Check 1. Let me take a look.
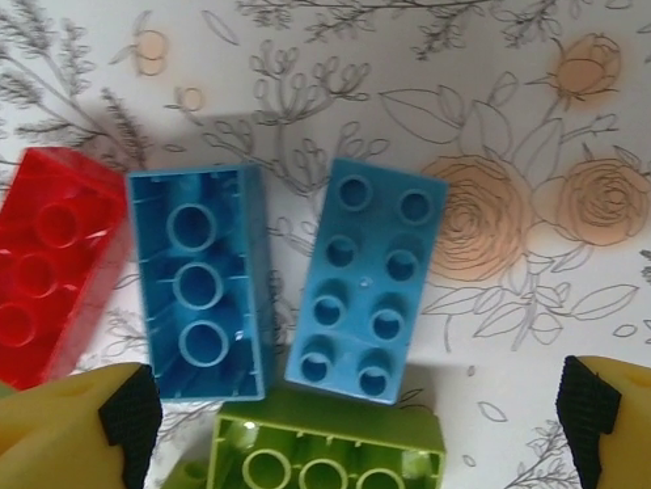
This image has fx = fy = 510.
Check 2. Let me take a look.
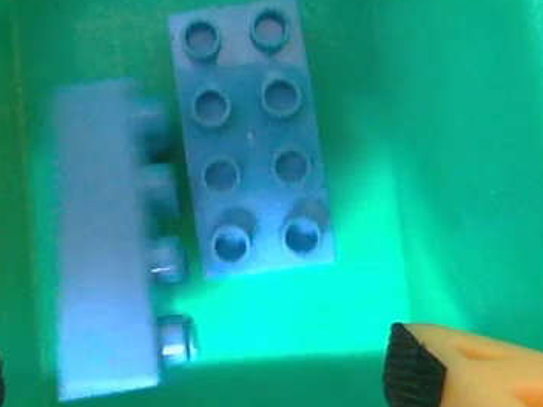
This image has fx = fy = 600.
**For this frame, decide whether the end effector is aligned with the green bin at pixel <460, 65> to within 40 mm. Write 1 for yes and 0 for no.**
0

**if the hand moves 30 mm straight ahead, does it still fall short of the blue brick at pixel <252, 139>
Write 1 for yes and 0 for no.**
1

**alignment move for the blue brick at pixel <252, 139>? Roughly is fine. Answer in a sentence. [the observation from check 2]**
I'd say 14 mm right and 11 mm up.

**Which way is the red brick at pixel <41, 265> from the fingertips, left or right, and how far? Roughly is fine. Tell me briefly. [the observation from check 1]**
Looks like 90 mm left.

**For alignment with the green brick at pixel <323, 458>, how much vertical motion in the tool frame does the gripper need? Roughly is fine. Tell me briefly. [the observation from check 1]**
A correction of 54 mm down.

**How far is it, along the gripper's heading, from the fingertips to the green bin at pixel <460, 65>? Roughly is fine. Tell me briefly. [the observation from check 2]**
Something like 35 mm.

